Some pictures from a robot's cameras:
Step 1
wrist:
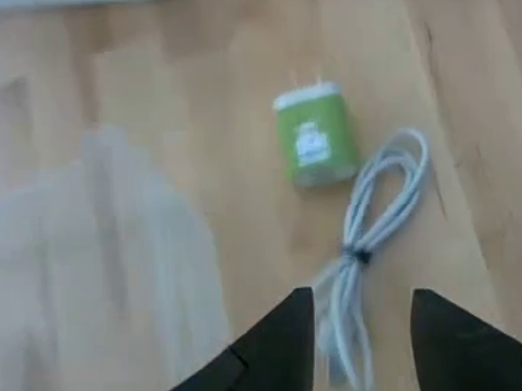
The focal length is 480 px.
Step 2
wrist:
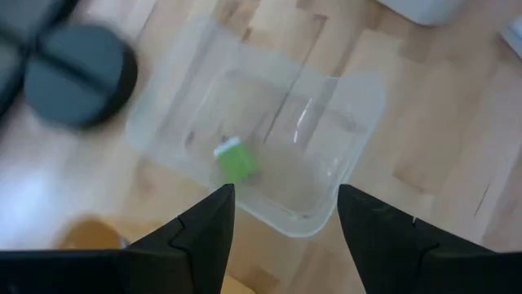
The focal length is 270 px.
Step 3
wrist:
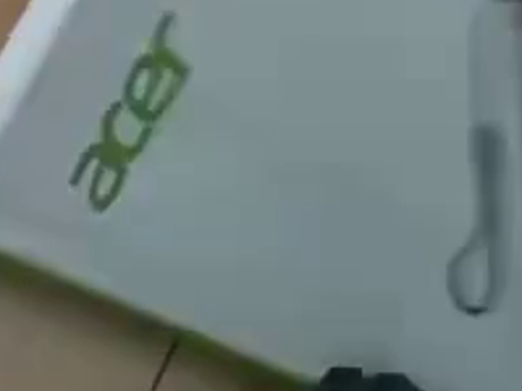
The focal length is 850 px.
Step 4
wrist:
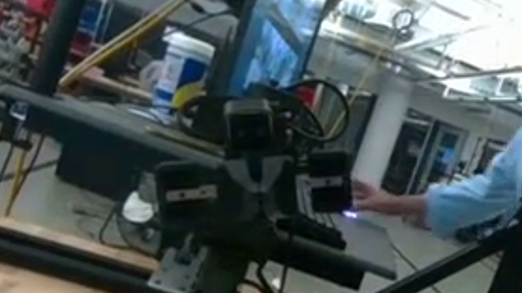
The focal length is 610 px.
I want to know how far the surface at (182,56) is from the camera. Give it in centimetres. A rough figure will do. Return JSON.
{"result_cm": 160}
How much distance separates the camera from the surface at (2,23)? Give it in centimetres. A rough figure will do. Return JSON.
{"result_cm": 444}
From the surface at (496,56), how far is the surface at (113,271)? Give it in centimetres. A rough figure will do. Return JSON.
{"result_cm": 435}
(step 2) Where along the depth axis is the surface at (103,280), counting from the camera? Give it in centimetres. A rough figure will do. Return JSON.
{"result_cm": 4}
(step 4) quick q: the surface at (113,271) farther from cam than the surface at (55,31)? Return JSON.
{"result": false}
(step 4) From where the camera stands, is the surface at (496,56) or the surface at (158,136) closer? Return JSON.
{"result": "surface at (158,136)"}
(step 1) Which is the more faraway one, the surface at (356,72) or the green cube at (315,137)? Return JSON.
{"result": "surface at (356,72)"}
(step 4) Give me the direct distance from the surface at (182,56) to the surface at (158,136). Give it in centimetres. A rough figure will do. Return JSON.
{"result_cm": 51}
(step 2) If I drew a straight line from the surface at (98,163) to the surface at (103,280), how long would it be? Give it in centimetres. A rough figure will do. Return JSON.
{"result_cm": 35}
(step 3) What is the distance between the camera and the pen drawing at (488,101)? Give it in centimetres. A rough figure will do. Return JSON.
{"result_cm": 11}
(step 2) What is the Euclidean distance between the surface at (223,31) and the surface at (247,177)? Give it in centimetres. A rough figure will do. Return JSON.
{"result_cm": 19}
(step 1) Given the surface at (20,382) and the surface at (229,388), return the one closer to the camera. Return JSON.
{"result": "surface at (229,388)"}
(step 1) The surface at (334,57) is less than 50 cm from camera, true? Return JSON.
{"result": true}
